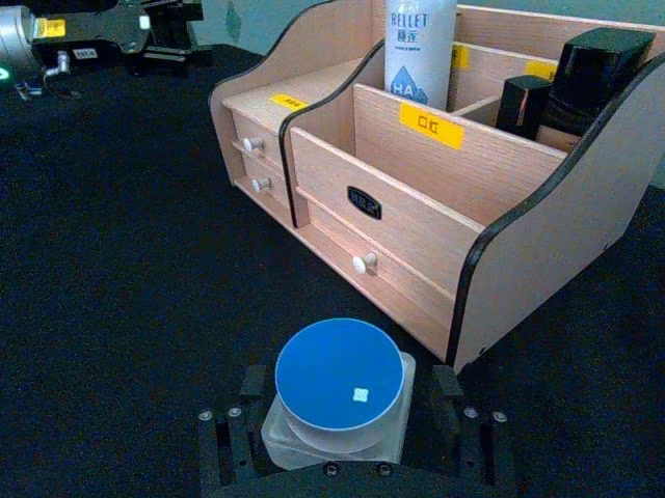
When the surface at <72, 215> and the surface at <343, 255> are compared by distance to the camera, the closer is the surface at <343, 255>.
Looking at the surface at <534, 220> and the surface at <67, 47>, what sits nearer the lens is the surface at <534, 220>.
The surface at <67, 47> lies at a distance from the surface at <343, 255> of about 308 millimeters.
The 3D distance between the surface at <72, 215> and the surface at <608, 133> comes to 418 millimeters.
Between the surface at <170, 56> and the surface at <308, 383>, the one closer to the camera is the surface at <308, 383>.
